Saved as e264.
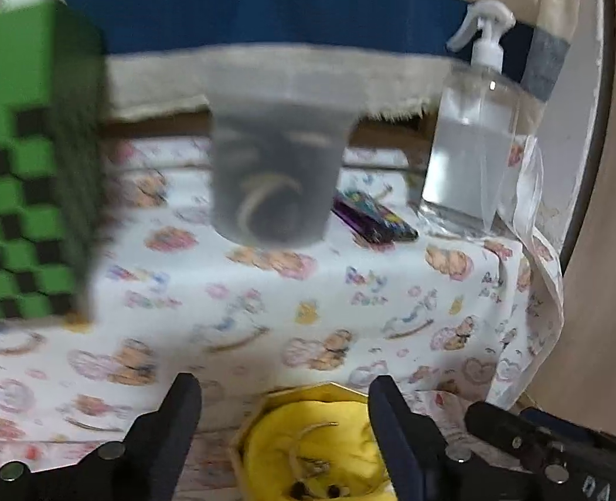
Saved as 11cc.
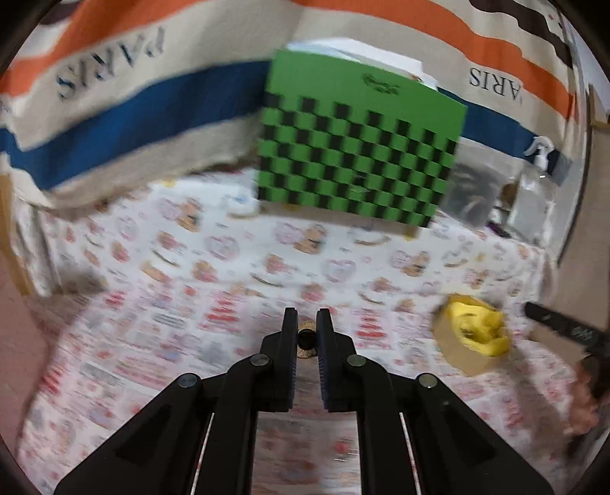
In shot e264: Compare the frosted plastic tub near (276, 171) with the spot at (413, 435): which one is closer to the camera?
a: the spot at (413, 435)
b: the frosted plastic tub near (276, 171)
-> a
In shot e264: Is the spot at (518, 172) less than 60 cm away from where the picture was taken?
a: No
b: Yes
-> b
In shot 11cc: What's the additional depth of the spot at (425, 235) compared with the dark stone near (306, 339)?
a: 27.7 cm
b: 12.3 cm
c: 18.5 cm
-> b
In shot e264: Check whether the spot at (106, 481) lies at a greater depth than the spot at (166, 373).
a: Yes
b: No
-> b
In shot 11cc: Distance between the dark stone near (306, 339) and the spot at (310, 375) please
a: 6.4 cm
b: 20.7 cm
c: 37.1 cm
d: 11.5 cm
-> d
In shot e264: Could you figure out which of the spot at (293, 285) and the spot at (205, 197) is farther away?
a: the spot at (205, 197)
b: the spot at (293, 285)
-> a
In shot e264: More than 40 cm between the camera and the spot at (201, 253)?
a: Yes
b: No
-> b
